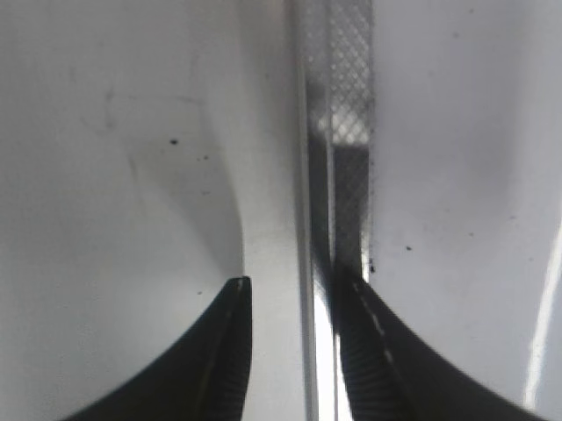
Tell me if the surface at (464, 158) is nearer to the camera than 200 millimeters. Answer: Yes.
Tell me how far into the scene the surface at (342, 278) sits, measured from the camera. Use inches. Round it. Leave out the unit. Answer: 5
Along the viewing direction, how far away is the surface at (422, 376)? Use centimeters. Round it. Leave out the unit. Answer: 7
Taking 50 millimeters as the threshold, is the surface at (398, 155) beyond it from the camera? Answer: Yes.
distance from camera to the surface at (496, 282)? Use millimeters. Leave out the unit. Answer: 132
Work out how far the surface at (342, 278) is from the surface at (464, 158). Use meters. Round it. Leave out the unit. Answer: 0.05
